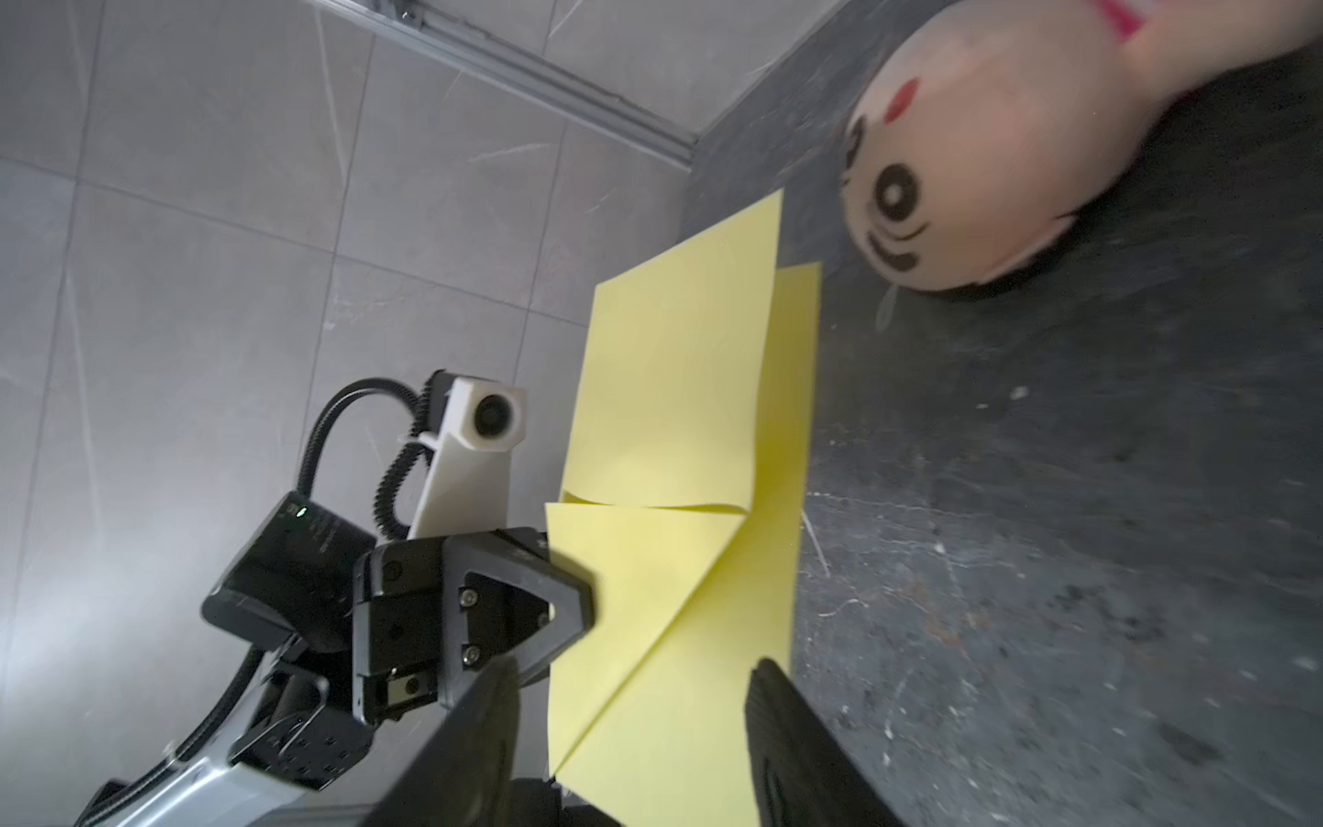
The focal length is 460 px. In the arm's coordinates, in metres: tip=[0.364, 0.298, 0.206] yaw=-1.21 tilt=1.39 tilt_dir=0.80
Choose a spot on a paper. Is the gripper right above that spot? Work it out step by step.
Paper: pixel (686, 466)
Going straight down, the gripper lands at: (1142, 715)
Offset right in the picture ≈ -0.013 m
Offset up in the picture ≈ 0.059 m
Picture right, in the arm's axes = (cos(yaw), sin(yaw)) = (cos(-1.21), sin(-1.21)) = (0.353, -0.936)
Picture up, in the arm's axes = (-sin(yaw), cos(yaw)) = (0.936, 0.353)
Move = offset right · picture right + offset up · picture up = -0.013 · (0.353, -0.936) + 0.059 · (0.936, 0.353) = (0.051, 0.033) m
Target = tip + move = (0.364, 0.298) + (0.051, 0.033) = (0.415, 0.331) m
Length of the move = √(0.051² + 0.033²) = 0.061 m
Lined up (within 0.02 m)? 0.061 ≥ 0.02, so no
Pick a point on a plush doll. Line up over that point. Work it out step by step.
Plush doll: pixel (1008, 110)
Going straight down, the gripper lands at: (1142, 715)
Offset right in the picture ≈ 0.086 m (as if seen from straight overhead; perspective puts the point's pixel left of the landing spot)
Offset up in the picture ≈ 0.155 m
Picture right, in the arm's axes = (cos(yaw), sin(yaw)) = (cos(-1.21), sin(-1.21)) = (0.353, -0.936)
Picture up, in the arm's axes = (-sin(yaw), cos(yaw)) = (0.936, 0.353)
Move = offset right · picture right + offset up · picture up = 0.086 · (0.353, -0.936) + 0.155 · (0.936, 0.353) = (0.175, -0.026) m
Target = tip + move = (0.364, 0.298) + (0.175, -0.026) = (0.539, 0.272) m
Length of the move = √(0.175² + (-0.026)²) = 0.177 m
Lined up already (within 0.02 m)? 0.177 ≥ 0.02, so no
